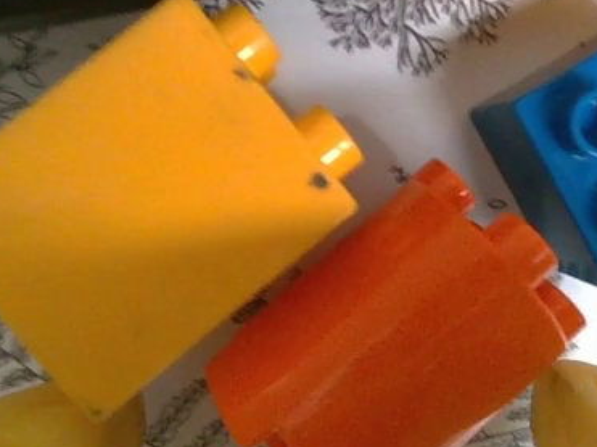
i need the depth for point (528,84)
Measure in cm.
9.3cm
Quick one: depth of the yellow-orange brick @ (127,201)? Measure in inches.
2.7in
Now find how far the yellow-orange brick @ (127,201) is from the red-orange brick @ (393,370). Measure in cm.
3.7cm
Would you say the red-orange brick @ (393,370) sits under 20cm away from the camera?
yes
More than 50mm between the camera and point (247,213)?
yes
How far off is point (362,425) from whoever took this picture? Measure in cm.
7.6cm
